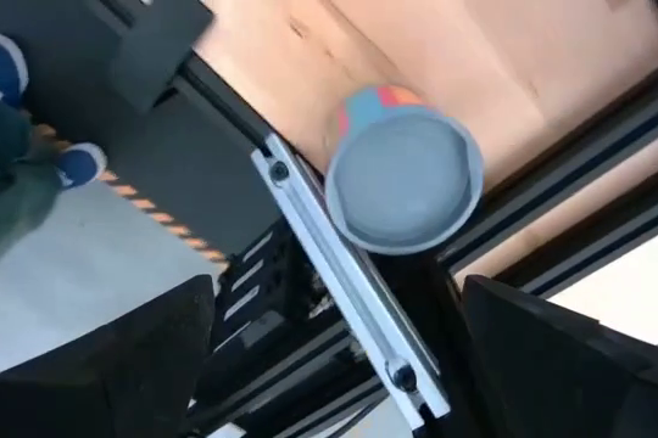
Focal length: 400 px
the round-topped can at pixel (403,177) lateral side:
right
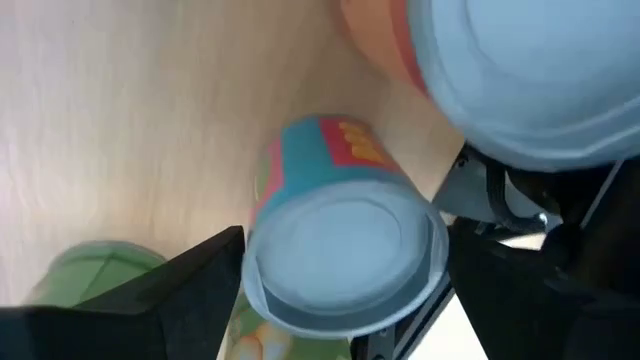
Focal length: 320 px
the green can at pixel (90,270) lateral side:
left
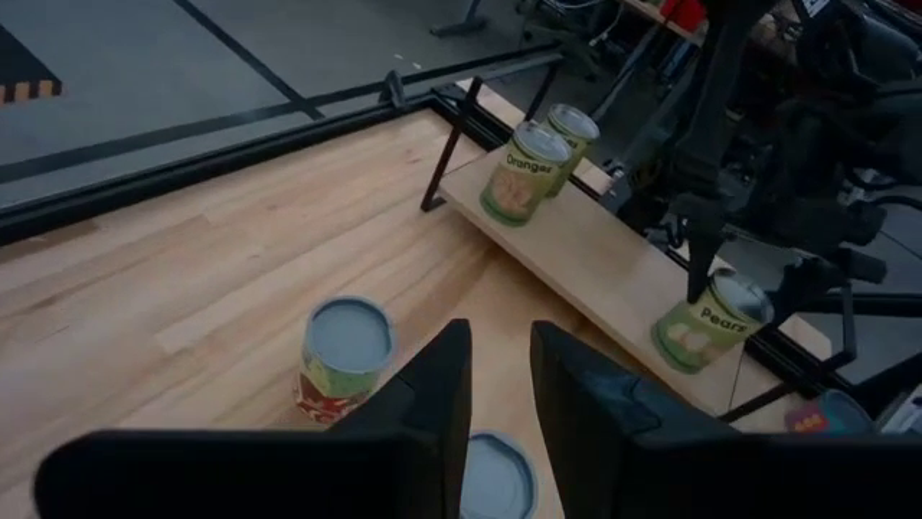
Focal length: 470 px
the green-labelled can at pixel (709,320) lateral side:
right
